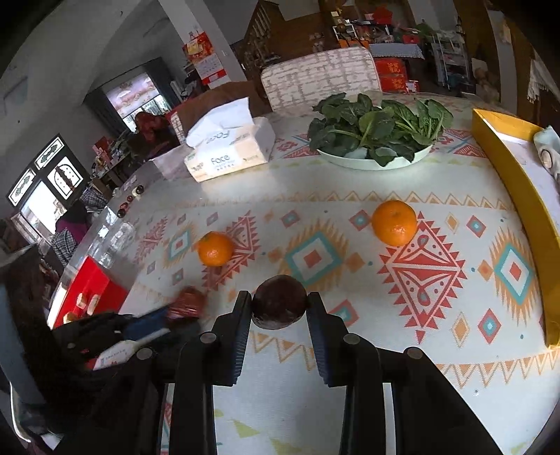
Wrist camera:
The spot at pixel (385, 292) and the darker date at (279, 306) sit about 3 inches from each other.
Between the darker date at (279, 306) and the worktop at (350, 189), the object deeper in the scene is the worktop.
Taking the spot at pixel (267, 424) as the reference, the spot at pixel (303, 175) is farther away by 6 inches.
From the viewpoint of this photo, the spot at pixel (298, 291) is 4 inches away.
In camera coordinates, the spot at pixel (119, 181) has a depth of 130 inches.
